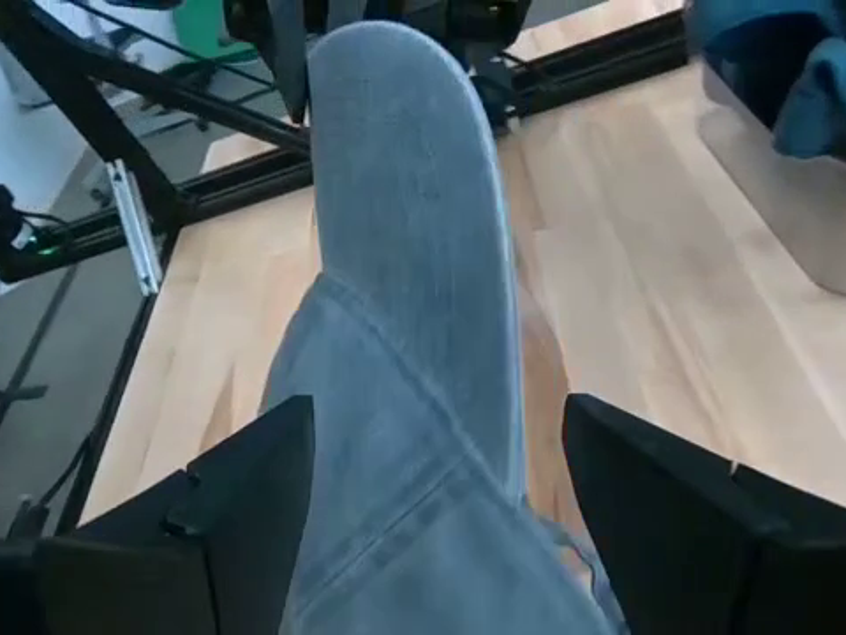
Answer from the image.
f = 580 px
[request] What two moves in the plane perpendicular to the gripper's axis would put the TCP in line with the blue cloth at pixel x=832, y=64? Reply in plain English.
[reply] Aligning the claw with the blue cloth at pixel x=832, y=64 in the gripper frame takes 21.5 centimetres right and 7.6 centimetres up.
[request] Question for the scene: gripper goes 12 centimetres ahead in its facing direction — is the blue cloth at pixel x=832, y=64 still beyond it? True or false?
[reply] True.
